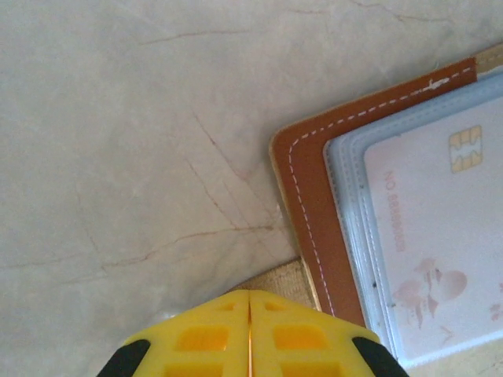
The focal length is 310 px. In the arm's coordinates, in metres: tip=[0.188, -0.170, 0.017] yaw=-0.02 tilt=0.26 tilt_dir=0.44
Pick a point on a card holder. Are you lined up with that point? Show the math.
Card holder: pixel (416, 176)
Spot straight below the gripper: (246, 297)
Offset right in the picture ≈ 0.044 m
Offset up in the picture ≈ 0.040 m
Picture right, in the arm's axes = (cos(yaw), sin(yaw)) = (cos(-0.02), sin(-0.02)) = (1.000, -0.020)
Picture up, in the arm's axes = (-sin(yaw), cos(yaw)) = (0.020, 1.000)
Move = offset right × picture right + offset up × picture up = 0.044 × (1.000, -0.020) + 0.040 × (0.020, 1.000) = (0.045, 0.039) m
Goal = tip + move = (0.188, -0.170) + (0.045, 0.039) = (0.233, -0.131) m
Distance to move = √(0.045² + 0.039²) = 0.060 m
Lined up (within 0.02 m)? 0.060 ≥ 0.02, so no
